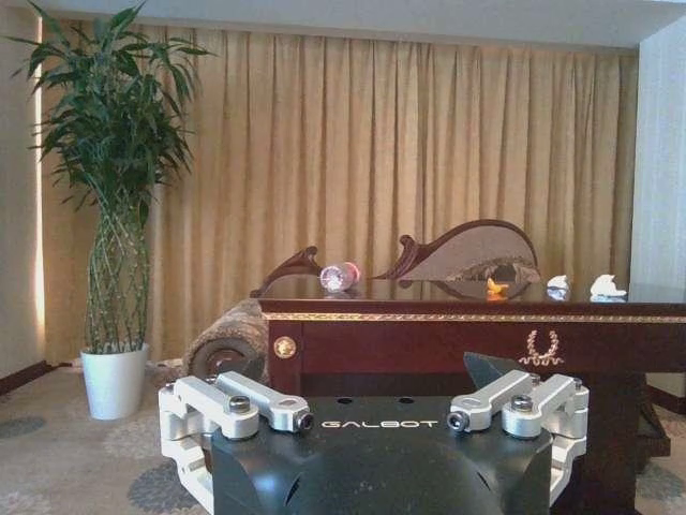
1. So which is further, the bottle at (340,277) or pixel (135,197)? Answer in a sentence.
Pixel (135,197) is farther.
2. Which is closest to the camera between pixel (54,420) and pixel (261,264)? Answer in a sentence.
That's pixel (54,420).
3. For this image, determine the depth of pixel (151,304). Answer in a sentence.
The depth is 9.3 ft.
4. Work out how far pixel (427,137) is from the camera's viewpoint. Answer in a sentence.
Pixel (427,137) sits about 9.9 ft away.
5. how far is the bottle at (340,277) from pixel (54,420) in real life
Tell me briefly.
6.7 ft
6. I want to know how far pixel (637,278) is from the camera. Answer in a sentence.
It's 8.7 ft away.
